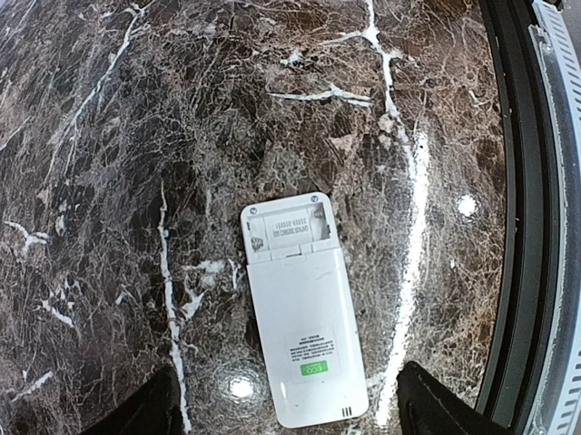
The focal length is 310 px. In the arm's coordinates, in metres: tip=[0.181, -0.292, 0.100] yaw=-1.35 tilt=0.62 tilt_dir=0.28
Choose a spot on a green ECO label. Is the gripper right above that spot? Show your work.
Green ECO label: at (318, 367)
Where the gripper would land: (295, 339)
Error right in the picture ~ 0.014 m
Error up in the picture ~ -0.017 m
Picture right, in the arm's axes = (cos(yaw), sin(yaw)) = (cos(-1.35), sin(-1.35)) = (0.219, -0.976)
Picture up, in the arm's axes = (-sin(yaw), cos(yaw)) = (0.976, 0.219)
Move = error right * picture right + error up * picture up = 0.014 * (0.219, -0.976) + (-0.017) * (0.976, 0.219) = (-0.014, -0.017) m
New position = tip + move = (0.181, -0.292) + (-0.014, -0.017) = (0.167, -0.309) m
Distance to move = sqrt((-0.014)**2 + (-0.017)**2) = 0.022 m
Lined up (within 0.02 m)? 0.022 >= 0.02, so no
